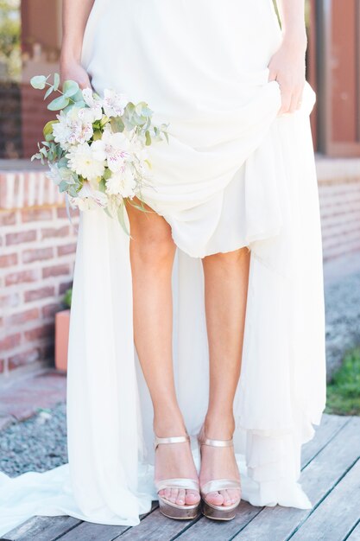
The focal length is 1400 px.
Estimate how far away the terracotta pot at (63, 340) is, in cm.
426.3
